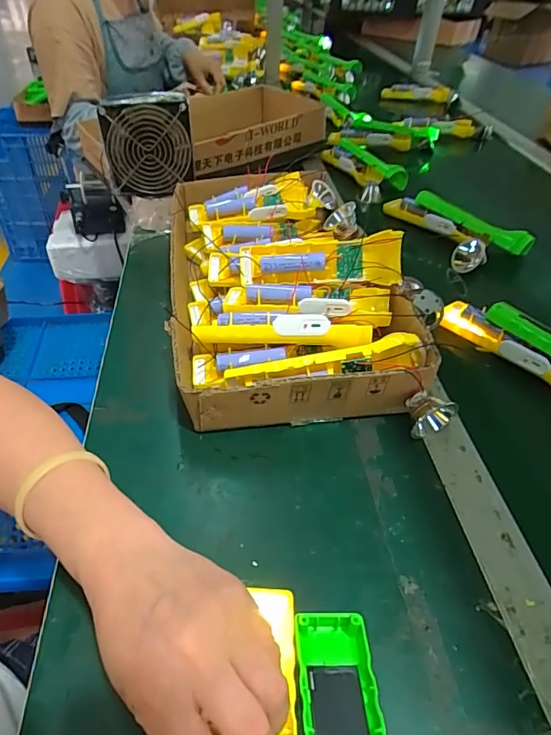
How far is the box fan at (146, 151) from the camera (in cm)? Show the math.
Opposite edges: (145, 93), (145, 197)
Real size ≈ 14.6 cm
Size in the image = 197 - 93 = 104 px
Focal length ≈ 460 px
Depth = focal length × real size / size in the image = 460 × 14.6 / 104 = 64.6 cm
